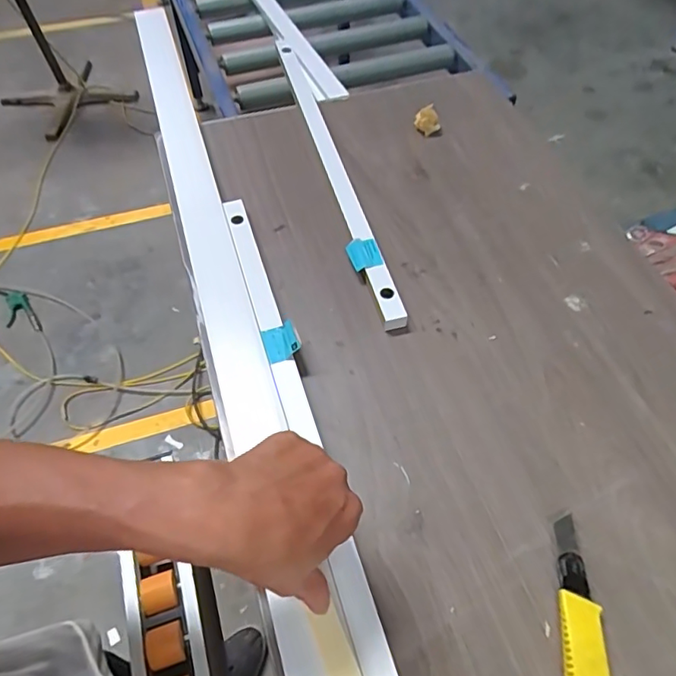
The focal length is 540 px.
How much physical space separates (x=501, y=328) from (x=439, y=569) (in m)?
0.250

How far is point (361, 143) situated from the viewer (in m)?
0.700

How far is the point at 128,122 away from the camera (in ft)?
7.681

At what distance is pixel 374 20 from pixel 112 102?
1.273 metres

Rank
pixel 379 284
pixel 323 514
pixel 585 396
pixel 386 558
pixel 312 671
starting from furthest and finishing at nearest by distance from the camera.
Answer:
1. pixel 379 284
2. pixel 585 396
3. pixel 386 558
4. pixel 312 671
5. pixel 323 514

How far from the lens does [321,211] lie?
2.094 ft

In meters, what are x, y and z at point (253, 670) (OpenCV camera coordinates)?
(-0.175, 0.687, 1.121)

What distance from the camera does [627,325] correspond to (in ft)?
1.819

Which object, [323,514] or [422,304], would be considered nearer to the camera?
[323,514]

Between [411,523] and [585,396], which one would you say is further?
[585,396]

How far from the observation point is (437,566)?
1.394 feet

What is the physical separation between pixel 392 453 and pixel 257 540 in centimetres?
21.4

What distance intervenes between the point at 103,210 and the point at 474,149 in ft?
5.856

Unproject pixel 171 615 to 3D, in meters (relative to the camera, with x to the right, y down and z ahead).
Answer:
(-0.129, 0.215, 0.419)

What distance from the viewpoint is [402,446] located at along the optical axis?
483mm

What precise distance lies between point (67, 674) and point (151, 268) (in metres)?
1.427

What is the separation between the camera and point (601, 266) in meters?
0.602

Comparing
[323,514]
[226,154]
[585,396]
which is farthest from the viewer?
[226,154]

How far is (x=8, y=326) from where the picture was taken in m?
1.673

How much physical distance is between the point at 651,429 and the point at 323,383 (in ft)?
0.995

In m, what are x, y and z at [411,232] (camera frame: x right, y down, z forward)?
(0.086, -0.123, 0.633)

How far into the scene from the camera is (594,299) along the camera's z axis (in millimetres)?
574

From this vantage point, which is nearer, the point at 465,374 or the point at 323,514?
the point at 323,514
